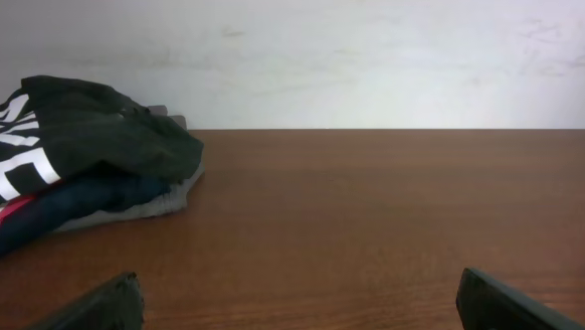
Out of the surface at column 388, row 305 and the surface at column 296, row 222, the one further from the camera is the surface at column 296, row 222.
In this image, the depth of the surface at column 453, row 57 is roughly 588 mm.
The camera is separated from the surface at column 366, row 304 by 292 mm.
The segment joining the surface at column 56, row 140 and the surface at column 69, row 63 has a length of 303 mm.
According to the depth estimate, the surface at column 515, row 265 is 337 mm from the camera.
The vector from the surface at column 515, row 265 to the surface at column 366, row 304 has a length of 178 mm.
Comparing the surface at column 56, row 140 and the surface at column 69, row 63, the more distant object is the surface at column 69, row 63.
